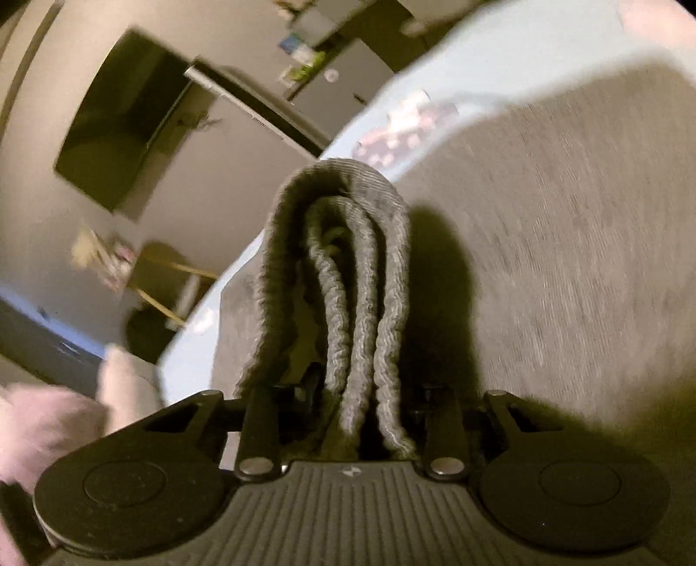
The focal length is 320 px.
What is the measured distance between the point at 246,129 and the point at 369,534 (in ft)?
5.877

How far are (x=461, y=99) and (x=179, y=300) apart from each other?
192.1 cm

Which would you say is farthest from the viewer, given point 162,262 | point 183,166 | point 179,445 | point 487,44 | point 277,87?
point 162,262

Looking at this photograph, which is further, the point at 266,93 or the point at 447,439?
the point at 266,93

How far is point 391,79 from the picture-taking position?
1083mm

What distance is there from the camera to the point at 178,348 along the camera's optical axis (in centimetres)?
60.9

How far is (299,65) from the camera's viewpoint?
1.209 meters

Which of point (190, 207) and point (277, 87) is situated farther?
point (190, 207)

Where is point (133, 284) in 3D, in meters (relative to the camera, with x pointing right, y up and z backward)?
(-1.281, 0.075, -1.605)

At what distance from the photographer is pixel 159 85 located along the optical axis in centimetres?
115.4

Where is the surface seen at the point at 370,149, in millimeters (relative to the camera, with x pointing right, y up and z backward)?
(22, 183, -375)

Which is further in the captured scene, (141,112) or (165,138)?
(165,138)

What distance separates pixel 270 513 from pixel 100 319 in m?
2.587

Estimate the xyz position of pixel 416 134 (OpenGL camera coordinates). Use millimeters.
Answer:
(69, 177, -319)

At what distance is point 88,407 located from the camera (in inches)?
16.16

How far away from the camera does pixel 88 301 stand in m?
1.752

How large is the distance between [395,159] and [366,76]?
1.026 meters

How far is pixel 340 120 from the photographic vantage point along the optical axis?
116.2 cm

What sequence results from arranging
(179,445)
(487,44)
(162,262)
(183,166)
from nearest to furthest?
(179,445), (487,44), (183,166), (162,262)

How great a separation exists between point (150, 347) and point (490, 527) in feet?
7.312

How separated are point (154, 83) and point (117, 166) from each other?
1.643 ft

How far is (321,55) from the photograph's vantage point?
1.079 meters

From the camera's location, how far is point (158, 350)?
5.947ft
